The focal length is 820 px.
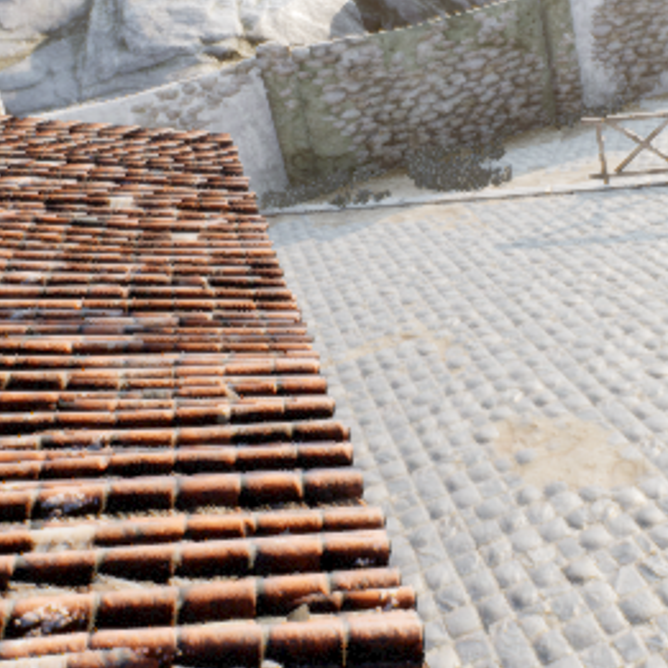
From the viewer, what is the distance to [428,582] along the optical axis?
7151 millimetres

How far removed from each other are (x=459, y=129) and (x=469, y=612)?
41.8ft

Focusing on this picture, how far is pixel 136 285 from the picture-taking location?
15.9 ft

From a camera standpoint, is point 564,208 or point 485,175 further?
point 485,175

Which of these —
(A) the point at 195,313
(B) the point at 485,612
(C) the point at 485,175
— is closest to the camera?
(A) the point at 195,313

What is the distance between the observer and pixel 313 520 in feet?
9.92

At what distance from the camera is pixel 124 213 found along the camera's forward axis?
6.16m

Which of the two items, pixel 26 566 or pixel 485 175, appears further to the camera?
pixel 485 175

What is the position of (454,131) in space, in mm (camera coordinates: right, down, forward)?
(2675, -4532, 17543)

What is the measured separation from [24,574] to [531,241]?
10737 mm

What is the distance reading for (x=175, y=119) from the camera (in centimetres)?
1597

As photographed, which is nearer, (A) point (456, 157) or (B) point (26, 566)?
(B) point (26, 566)

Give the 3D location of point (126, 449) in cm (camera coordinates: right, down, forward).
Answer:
(-74, 37, 328)

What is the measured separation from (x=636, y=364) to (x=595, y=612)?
330cm

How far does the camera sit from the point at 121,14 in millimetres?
18382

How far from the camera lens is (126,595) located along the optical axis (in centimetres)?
261

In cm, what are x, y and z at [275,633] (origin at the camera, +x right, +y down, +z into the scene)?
(-14, 77, 250)

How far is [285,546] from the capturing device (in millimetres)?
2827

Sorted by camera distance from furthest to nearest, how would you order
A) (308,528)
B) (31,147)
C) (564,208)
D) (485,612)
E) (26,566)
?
(564,208)
(31,147)
(485,612)
(308,528)
(26,566)

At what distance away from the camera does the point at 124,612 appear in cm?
258

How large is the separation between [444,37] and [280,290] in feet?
44.3

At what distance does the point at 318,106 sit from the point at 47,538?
1495 centimetres

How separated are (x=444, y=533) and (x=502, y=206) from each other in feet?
25.8
